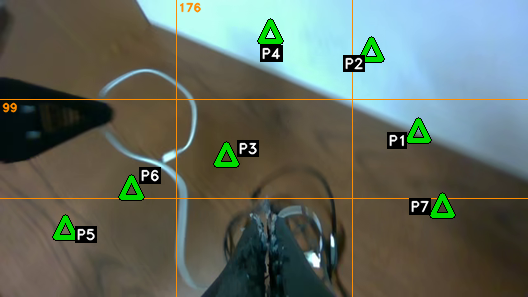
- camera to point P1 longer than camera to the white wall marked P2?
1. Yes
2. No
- 1
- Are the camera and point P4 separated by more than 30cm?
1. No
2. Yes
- 2
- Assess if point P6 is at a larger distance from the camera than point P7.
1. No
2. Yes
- 2
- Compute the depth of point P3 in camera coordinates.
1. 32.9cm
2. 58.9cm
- 2
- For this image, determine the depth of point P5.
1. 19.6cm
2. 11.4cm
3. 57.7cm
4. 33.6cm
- 3
